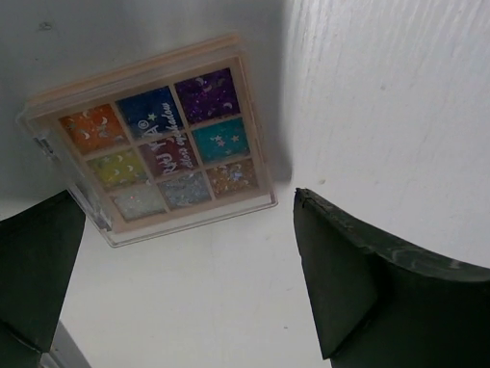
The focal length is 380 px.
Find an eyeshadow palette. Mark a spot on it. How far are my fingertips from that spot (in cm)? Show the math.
Where the fingertips would meet: pixel (187, 196), depth ~ 14.9 cm
Eyeshadow palette: pixel (151, 141), depth ~ 12.9 cm
Forward = object depth - fingertip depth = 12.9 - 14.9 = -2.0 cm
Right of the fingertips ~ -1.1 cm
Down from the fingertips ~ -2.1 cm
Straight-line distance = sqrt(forward**2 + right**2 + down**2) = sqrt((-2.0)**2 + (-1.1)**2 + (-2.1)**2) = 3.1 cm
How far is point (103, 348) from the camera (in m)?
0.24
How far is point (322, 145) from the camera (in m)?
0.15
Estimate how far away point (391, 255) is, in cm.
7.9
